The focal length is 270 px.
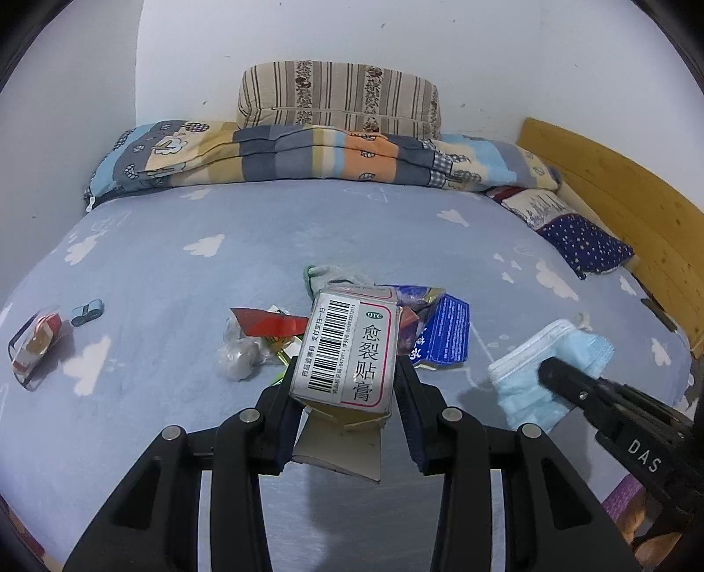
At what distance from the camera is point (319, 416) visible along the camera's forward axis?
8.8cm

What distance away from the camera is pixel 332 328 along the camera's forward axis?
9.8 cm

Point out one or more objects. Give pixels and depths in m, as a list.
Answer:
- medicine box (348,352): 0.093 m

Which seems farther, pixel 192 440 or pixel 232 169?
pixel 232 169

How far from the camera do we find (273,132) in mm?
703

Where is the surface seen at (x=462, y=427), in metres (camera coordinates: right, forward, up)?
(0.034, 0.069, -0.041)

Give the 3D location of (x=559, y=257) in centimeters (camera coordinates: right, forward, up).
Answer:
(58.9, 59.1, 9.9)

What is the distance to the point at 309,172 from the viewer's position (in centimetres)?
73.3

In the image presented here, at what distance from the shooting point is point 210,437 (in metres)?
0.068

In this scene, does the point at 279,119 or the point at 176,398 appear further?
the point at 279,119

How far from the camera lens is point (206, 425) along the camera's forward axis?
20.4 centimetres

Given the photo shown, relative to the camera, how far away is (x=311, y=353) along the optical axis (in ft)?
0.304

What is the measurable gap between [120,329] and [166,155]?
607 mm

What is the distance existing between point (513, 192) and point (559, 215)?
205 millimetres

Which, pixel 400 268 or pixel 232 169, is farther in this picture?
pixel 232 169

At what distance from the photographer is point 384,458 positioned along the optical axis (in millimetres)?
206

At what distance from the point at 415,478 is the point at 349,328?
186 mm

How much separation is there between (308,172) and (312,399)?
767mm
